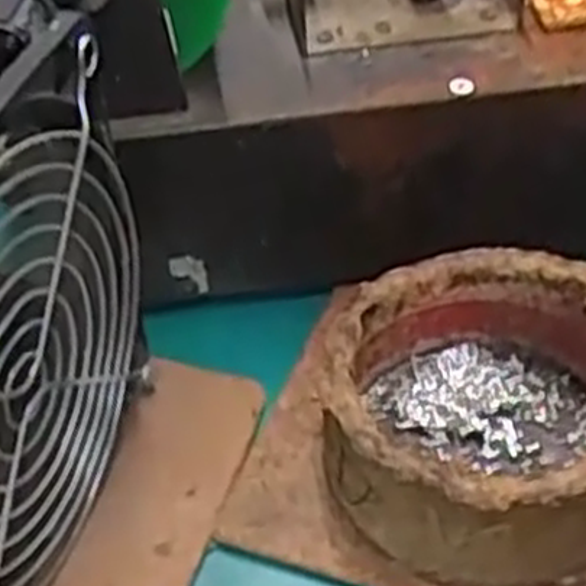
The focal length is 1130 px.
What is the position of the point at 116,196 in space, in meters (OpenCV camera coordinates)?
(-0.042, -0.023, 0.273)

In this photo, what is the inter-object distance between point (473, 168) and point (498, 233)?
0.028 metres

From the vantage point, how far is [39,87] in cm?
23.5

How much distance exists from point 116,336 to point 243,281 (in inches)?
2.64

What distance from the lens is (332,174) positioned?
32.0cm

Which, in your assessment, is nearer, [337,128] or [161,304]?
[337,128]

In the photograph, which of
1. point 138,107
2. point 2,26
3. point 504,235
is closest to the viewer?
point 2,26

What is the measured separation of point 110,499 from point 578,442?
0.414 ft

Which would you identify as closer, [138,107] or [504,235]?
[138,107]

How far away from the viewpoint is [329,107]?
0.307 meters

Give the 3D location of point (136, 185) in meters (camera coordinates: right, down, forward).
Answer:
(-0.044, -0.030, 0.316)

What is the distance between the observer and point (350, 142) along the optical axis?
0.313 meters

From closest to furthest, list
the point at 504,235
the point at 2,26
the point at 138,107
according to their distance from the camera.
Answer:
the point at 2,26, the point at 138,107, the point at 504,235

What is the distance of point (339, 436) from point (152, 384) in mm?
78

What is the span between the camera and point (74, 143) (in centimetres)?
24.5

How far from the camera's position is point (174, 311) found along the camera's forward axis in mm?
353

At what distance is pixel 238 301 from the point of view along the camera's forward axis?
13.91 inches

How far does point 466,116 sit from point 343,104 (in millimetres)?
34

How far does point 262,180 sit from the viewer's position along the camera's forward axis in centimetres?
31.8

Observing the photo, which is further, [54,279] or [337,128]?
[337,128]

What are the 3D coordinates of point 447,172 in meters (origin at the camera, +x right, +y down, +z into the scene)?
(0.044, -0.034, 0.324)

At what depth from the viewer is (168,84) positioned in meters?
0.302

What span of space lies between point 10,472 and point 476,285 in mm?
135
